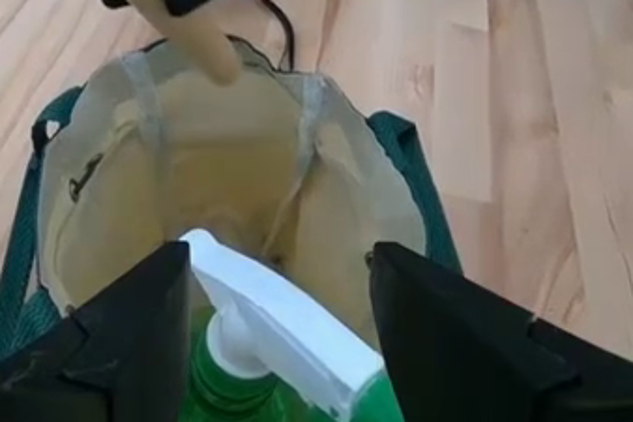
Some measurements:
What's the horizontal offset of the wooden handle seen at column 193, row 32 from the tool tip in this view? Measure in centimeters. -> 2cm left
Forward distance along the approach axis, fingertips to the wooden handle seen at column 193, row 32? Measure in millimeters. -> about 100mm
